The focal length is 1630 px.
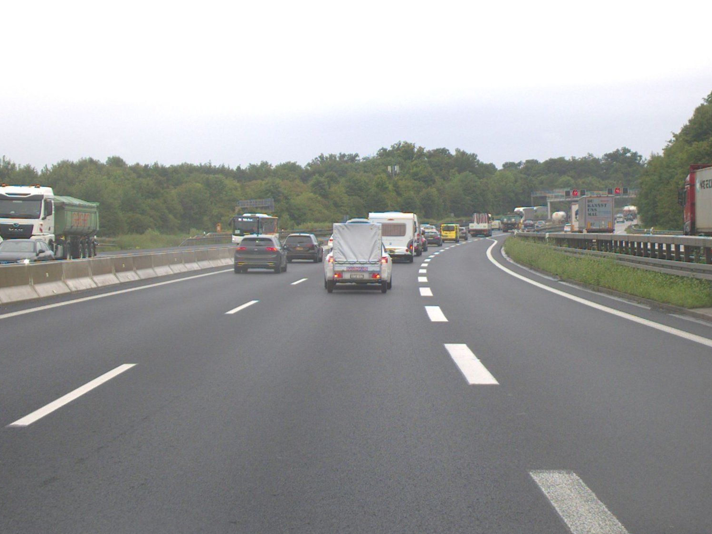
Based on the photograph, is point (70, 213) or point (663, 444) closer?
point (663, 444)

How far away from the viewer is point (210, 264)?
2505 inches

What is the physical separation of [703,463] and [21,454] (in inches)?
183

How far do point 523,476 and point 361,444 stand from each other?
1903 mm

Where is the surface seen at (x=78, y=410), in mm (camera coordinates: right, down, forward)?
(-2374, 1214, 13945)

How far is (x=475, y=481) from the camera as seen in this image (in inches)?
395

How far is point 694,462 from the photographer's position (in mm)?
10916

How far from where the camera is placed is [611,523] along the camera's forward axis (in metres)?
8.58

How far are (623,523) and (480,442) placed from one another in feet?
11.2

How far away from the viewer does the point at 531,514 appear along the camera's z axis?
8858 mm

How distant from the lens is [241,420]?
1312cm

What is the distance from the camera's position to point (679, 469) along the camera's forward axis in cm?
1061

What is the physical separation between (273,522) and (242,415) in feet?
17.5

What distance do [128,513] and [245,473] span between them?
1.61 meters

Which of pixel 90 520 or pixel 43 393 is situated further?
pixel 43 393

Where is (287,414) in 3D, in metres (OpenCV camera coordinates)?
(-0.58, 1.23, 13.67)

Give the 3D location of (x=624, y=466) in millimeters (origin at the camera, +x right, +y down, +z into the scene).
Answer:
(1779, 1317, 10784)

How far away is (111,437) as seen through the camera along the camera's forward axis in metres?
12.1

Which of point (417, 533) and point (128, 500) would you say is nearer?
point (417, 533)

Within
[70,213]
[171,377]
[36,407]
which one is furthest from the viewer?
[70,213]

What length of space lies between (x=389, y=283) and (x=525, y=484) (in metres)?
30.9

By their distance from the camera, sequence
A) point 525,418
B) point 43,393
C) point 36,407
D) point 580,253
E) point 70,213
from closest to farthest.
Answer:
point 525,418 → point 36,407 → point 43,393 → point 580,253 → point 70,213

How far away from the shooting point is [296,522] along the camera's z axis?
868 centimetres
